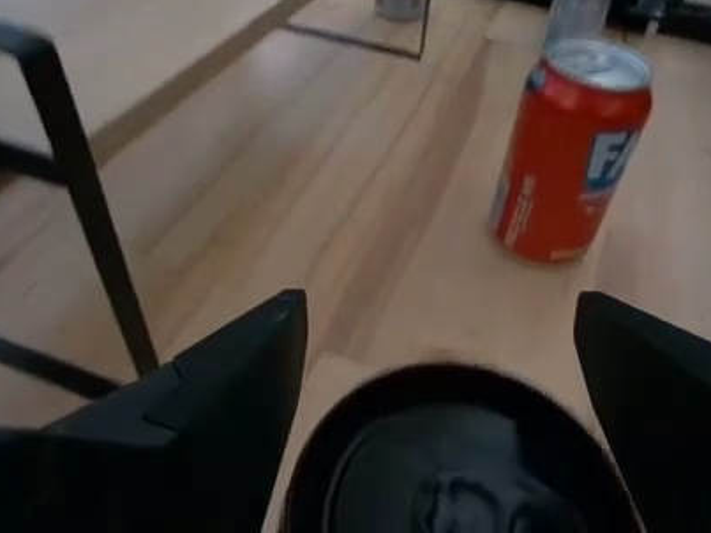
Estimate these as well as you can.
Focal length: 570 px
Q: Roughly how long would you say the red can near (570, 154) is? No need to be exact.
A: 13 cm
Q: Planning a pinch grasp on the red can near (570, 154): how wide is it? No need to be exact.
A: 6 cm
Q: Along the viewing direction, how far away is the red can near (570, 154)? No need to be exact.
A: 29 cm
